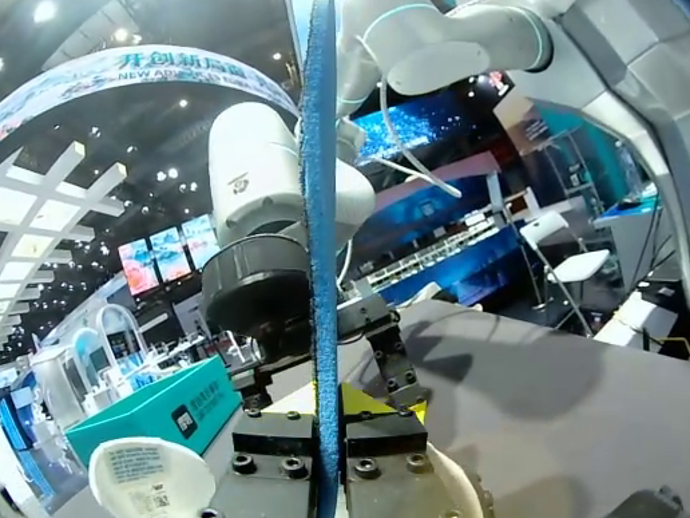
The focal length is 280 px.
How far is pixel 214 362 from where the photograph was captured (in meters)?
0.61

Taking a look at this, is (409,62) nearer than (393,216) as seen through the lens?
Yes

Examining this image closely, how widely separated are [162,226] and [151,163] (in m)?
1.62

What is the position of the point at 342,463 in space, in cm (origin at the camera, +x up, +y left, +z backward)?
(-6.4, 0.0, -7.3)

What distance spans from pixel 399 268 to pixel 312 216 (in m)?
2.41

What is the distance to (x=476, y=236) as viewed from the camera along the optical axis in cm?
241.9

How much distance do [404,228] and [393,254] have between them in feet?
0.89

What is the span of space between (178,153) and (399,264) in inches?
194.63

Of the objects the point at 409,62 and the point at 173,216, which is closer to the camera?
the point at 409,62

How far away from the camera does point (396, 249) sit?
2.60 m

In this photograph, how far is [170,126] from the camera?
4100 millimetres

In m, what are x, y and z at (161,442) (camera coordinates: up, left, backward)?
(-0.093, 0.096, -0.101)

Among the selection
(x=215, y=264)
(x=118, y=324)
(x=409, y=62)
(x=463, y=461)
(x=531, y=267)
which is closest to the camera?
(x=215, y=264)

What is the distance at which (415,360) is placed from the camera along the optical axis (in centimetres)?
47.2

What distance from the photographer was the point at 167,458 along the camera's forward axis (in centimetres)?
9.8

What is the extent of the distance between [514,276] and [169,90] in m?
5.57

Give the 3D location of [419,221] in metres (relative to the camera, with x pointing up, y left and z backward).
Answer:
(0.358, -0.695, -2.592)

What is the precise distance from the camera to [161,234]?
558.2cm

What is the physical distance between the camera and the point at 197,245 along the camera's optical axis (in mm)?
5927

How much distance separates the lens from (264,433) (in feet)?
0.22

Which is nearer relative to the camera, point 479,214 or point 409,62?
point 409,62

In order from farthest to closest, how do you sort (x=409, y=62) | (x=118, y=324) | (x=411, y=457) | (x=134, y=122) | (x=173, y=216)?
(x=173, y=216) → (x=118, y=324) → (x=134, y=122) → (x=409, y=62) → (x=411, y=457)

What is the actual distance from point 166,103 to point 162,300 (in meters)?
4.03
